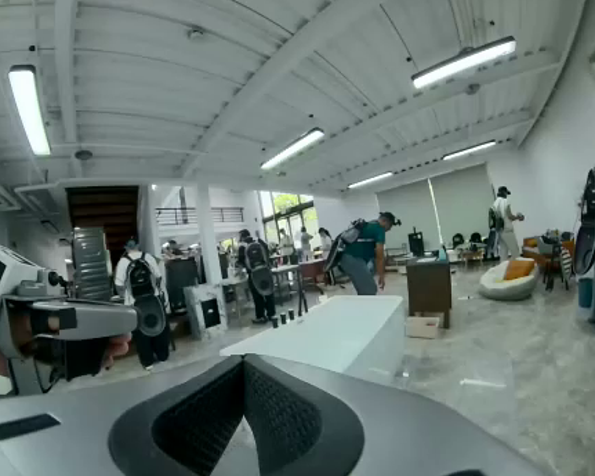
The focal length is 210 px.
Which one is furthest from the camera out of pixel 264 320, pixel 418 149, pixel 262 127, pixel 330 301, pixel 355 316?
pixel 418 149

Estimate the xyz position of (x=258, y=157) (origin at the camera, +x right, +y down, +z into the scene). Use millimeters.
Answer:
(-654, -1446, 3591)

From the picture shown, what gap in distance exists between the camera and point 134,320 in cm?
16.1

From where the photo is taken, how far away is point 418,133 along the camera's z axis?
3674 millimetres

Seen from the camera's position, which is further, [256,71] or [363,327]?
[256,71]

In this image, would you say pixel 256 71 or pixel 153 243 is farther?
pixel 153 243

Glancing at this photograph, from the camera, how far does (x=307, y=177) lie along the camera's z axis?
16.212 ft

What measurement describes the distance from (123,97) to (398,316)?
3257 mm

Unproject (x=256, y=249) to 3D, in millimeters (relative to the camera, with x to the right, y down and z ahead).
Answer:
(-616, 165, 3085)

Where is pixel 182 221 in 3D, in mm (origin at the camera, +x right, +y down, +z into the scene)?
(-2646, -418, 4378)

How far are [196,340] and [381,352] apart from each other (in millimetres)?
2576

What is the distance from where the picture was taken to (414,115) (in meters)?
3.056

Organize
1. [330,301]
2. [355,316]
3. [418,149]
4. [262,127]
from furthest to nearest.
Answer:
[418,149], [262,127], [330,301], [355,316]

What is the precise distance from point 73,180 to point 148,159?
3.811 feet

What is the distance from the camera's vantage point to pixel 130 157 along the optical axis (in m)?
2.379

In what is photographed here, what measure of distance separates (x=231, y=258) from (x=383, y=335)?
10.073ft

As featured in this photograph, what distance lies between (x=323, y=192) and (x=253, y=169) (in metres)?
2.069

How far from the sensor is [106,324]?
0.445 feet

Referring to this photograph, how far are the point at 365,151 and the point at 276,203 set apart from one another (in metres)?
2.298

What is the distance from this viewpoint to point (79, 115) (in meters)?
1.268

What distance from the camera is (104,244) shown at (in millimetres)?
2294

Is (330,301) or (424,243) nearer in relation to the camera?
(330,301)

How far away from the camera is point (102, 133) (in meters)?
1.668
